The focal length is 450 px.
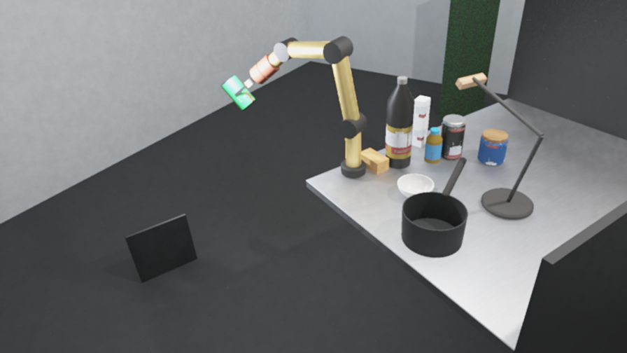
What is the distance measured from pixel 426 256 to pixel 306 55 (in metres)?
0.726

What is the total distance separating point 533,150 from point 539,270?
1.593ft

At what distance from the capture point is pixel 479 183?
1440mm

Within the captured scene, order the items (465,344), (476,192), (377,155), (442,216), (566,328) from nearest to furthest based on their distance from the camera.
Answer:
(566,328), (442,216), (476,192), (377,155), (465,344)

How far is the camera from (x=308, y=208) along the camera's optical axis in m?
2.931

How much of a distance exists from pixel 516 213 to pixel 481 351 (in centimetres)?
98.7

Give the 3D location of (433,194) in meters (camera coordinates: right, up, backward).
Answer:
(0.337, -0.050, -1.254)

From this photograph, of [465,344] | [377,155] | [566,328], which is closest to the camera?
[566,328]

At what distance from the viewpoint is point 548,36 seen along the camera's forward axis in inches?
67.87

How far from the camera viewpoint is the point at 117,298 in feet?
7.748

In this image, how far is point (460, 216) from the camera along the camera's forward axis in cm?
121.7

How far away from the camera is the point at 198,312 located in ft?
7.388

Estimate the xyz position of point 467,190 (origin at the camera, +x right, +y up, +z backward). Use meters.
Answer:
(0.486, -0.043, -1.412)

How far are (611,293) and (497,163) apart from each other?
1.812ft

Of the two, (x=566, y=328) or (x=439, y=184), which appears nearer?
(x=566, y=328)

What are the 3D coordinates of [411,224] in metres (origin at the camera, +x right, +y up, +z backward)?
(0.253, -0.123, -1.147)

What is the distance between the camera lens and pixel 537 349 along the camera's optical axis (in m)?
0.932

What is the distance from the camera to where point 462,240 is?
3.925 feet

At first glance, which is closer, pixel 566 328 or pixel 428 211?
pixel 566 328

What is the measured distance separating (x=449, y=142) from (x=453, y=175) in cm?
26.9

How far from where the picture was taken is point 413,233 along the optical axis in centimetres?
115.8

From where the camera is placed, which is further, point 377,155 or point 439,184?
point 377,155

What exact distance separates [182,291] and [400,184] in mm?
1491
